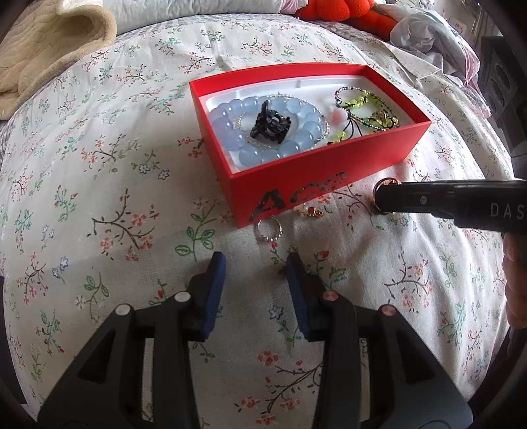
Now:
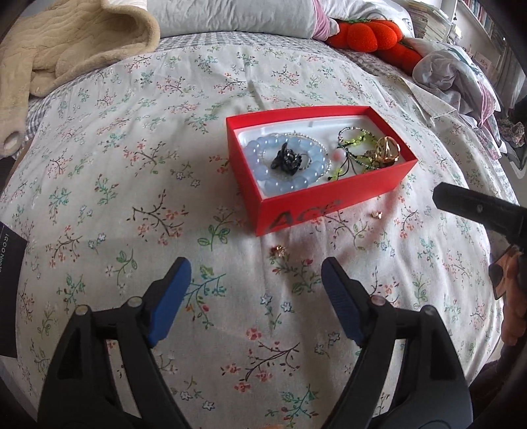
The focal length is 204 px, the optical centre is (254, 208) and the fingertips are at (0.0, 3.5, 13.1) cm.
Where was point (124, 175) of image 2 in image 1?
[83, 181]
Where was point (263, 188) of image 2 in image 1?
[236, 161]
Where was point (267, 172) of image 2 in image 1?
[241, 137]
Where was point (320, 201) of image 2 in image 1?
[322, 172]
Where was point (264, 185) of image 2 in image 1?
[238, 157]
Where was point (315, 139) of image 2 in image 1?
[305, 100]
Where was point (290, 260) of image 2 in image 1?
[299, 255]
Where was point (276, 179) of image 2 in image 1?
[255, 146]
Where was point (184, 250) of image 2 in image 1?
[161, 265]
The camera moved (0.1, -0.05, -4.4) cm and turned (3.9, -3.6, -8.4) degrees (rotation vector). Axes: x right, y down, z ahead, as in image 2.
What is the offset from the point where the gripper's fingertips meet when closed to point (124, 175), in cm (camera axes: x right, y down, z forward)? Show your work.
Match in image 1: (83, 181)
Lens distortion: too large to triangulate
Estimated depth ≈ 19.2 cm
Right of the camera ≈ -14.5 cm
Down from the camera ≈ -3.7 cm
From the fingertips = (right, down, depth) - fingertips = (-14.5, -3.7, 19.2) - (0.0, 3.5, 13.1) = (-14.5, -7.2, 6.1) cm
Would the fingertips close on that exact spot? no
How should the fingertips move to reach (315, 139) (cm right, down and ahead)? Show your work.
Match in image 1: (305, 100)
Lens distortion: too large to triangulate
Estimated depth ≈ 18.5 cm
Right of the camera ≈ 5.9 cm
Down from the camera ≈ -6.7 cm
From the fingertips = (right, down, depth) - fingertips = (5.9, -6.7, 18.5) - (0.0, 3.5, 13.1) = (5.9, -10.2, 5.4) cm
Would the fingertips close on that exact spot? no
